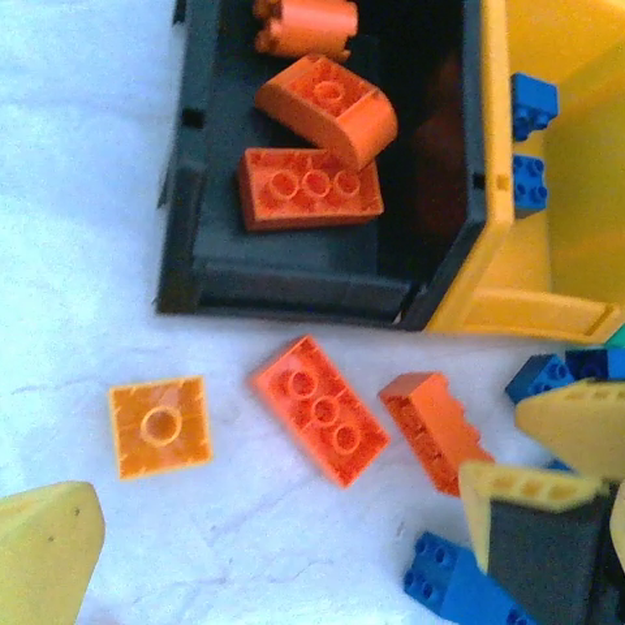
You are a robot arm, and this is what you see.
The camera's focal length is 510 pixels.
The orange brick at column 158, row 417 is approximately 31 millimetres in width.
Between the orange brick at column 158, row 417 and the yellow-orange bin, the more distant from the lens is the yellow-orange bin.
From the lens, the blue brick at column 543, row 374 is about 287 millimetres away.
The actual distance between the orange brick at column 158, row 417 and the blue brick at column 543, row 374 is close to 206 millimetres.
